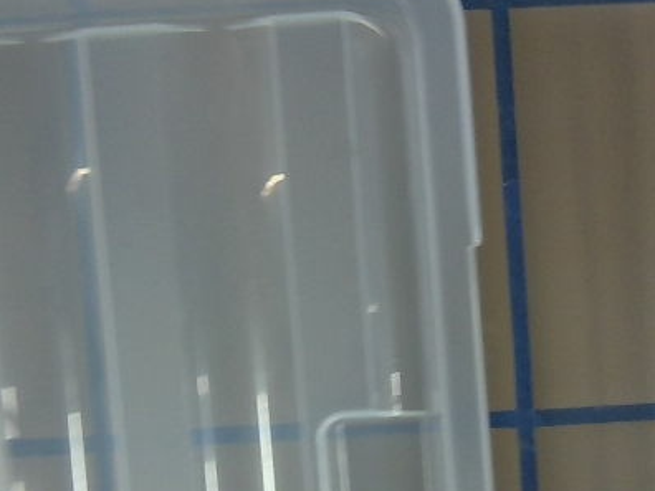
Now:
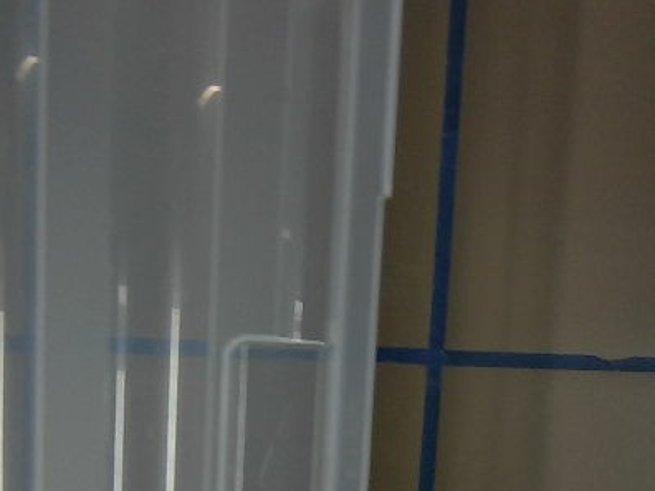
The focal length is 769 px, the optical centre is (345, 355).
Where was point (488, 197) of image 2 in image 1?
[563, 244]
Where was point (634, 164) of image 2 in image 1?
out of view
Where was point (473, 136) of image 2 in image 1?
[540, 183]
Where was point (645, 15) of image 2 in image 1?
out of view
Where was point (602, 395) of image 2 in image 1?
out of view
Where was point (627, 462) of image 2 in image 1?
out of view
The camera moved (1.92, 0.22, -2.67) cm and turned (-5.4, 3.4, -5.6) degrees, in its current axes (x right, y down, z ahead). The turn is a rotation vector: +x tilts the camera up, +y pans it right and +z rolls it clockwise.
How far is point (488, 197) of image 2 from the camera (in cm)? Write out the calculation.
In image 1: (563, 244)
Lens distortion: small
Corrected for the turn = (563, 244) rotated by (5.4, -3.4, 5.6) degrees = (531, 191)
Shift in x = 531 - 488 = 43 px
Pixels from centre = 531 - 345 = 186 px
Depth = (focal length * move right - pixels from centre * move ahead) / shift = (769 * 1.92 - 186 * (-2.67)) / 43 = (1476.48 - (-496.62)) / 43 = 1973.1 / 43 = 45.9 cm
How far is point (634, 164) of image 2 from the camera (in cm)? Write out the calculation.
In image 1: out of view, so can't triangulate
Depth: about 47.1 cm
